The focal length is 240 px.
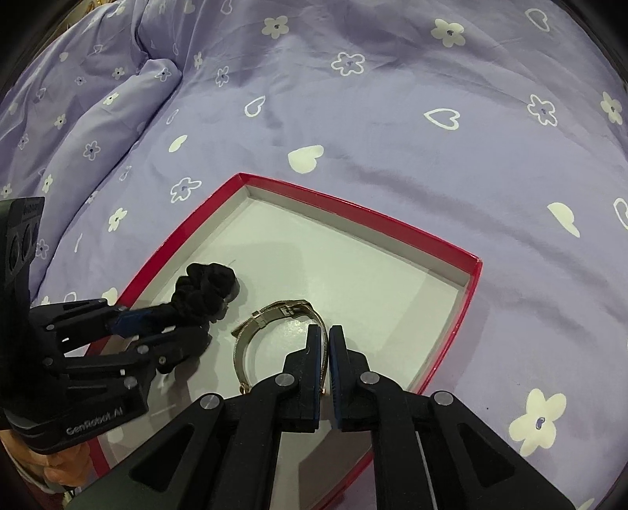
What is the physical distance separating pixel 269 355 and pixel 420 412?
0.09 m

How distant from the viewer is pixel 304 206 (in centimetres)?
17.8

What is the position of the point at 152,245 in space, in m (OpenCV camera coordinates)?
(-0.173, -0.025, 0.206)

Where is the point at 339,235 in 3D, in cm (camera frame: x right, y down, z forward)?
(1.4, -2.4, 16.6)

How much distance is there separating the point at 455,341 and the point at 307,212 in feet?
0.44

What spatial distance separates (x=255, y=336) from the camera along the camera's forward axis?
0.466ft

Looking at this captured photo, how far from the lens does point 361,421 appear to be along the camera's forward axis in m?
0.07

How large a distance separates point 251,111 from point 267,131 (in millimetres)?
65

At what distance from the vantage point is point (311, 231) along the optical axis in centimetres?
17.4

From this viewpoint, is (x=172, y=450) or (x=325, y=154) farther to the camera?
(x=325, y=154)

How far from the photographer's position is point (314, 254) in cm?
16.3

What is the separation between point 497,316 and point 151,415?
0.24 metres

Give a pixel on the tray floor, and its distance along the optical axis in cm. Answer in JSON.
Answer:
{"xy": [268, 265], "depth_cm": 16.9}

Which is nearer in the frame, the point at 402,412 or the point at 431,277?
the point at 402,412

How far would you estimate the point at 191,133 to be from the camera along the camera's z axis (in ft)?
0.97

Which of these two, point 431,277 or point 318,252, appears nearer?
point 431,277

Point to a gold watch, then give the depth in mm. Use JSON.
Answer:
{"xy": [275, 318], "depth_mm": 145}

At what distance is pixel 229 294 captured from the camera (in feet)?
0.52

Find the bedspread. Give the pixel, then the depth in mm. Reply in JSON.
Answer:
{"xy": [393, 118], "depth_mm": 193}

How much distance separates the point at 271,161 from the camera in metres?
0.23
